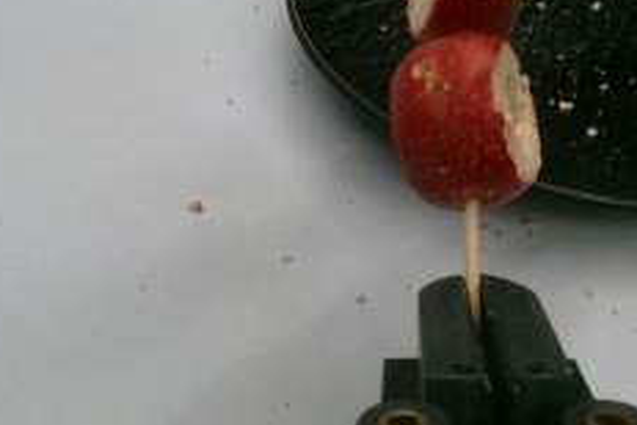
How far should the jaws open to grab the red hawthorn-like fruit @ (x=464, y=133)? Round it. Spell it out. -> Two centimetres
